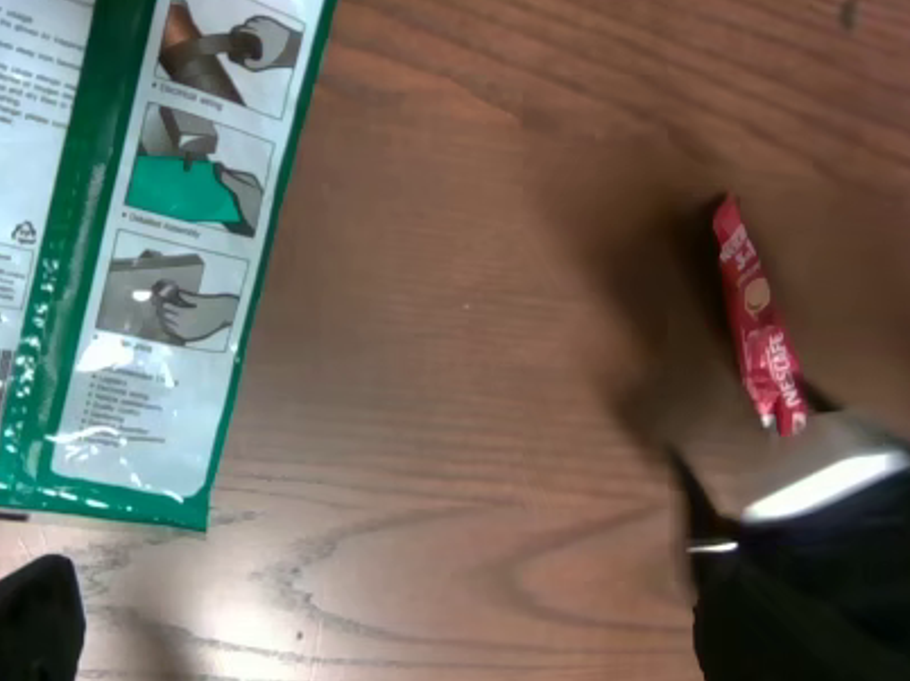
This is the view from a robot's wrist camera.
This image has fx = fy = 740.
* **nearest fingertip candidate the red packet vs the green glove package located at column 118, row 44:** The green glove package
